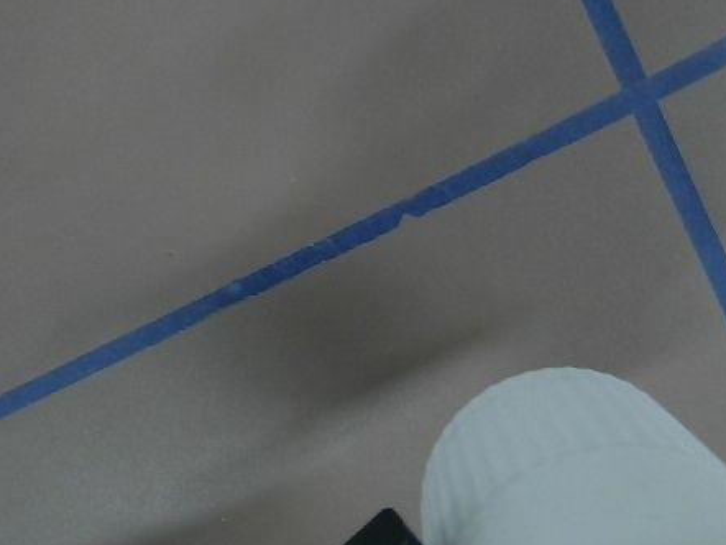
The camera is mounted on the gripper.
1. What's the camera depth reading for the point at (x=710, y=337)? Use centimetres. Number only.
30.7
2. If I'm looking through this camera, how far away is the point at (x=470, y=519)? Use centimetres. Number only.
16.4
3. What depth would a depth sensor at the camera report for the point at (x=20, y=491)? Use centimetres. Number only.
37.2
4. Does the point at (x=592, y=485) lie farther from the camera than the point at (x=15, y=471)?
No
